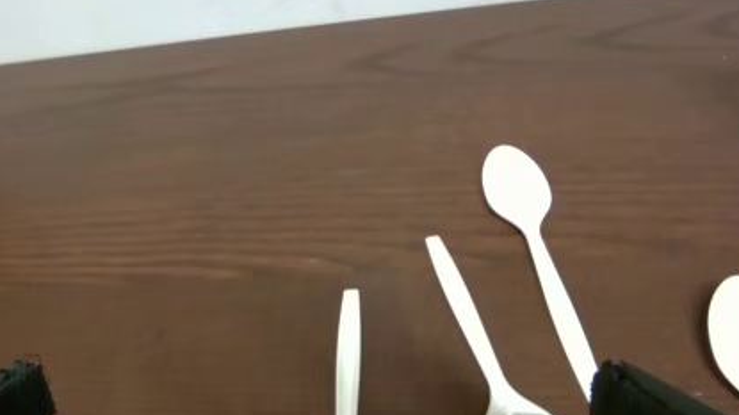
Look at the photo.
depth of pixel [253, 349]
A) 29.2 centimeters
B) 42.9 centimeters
A
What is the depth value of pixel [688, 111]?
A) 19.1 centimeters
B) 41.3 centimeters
B
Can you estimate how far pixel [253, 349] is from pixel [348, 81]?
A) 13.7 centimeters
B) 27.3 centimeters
B
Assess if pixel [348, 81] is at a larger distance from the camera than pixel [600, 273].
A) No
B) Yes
B
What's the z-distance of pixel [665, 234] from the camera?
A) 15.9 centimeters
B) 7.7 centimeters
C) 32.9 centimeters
C
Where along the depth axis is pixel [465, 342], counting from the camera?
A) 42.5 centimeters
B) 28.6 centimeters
B
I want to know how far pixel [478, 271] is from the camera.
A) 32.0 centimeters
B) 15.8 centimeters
A
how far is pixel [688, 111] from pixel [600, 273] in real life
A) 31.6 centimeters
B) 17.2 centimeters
B
